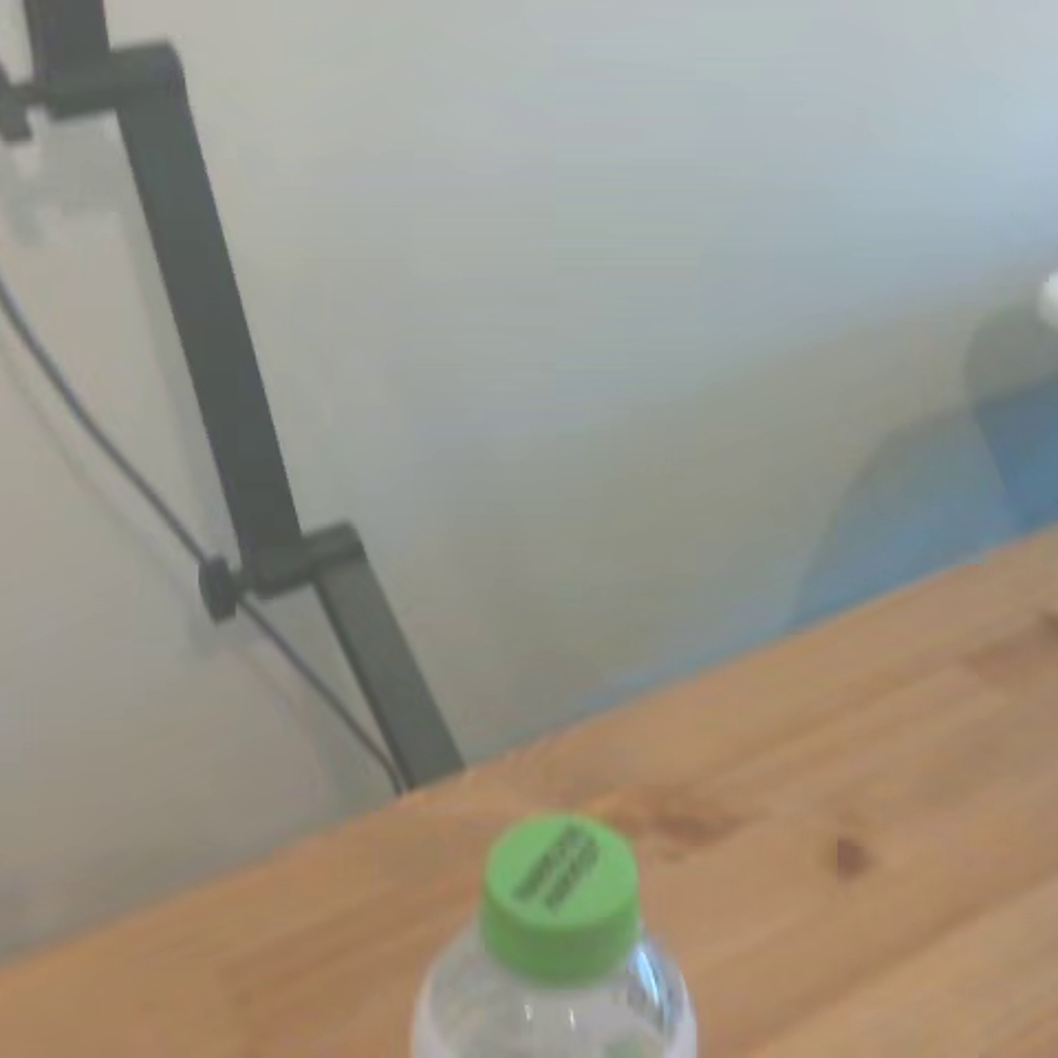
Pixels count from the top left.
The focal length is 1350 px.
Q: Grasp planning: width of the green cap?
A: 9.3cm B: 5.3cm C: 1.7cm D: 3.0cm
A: D
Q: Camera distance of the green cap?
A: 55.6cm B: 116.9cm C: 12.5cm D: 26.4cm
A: D
